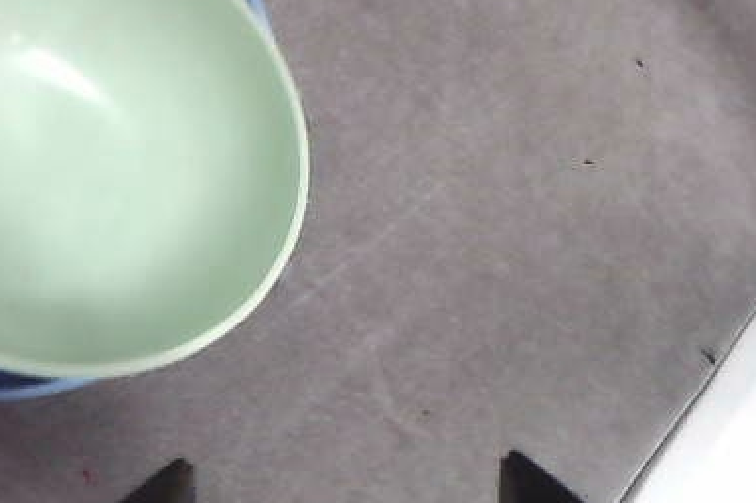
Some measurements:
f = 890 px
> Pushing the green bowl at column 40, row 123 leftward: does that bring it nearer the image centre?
no
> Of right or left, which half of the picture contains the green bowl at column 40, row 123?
left
